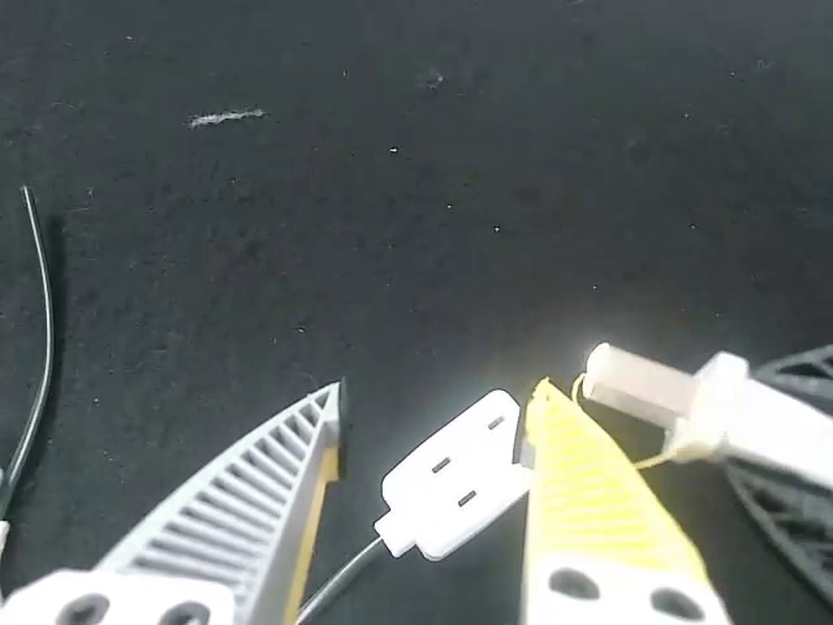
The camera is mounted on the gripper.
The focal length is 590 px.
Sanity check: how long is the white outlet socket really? 4.9 centimetres
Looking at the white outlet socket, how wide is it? 2.9 centimetres
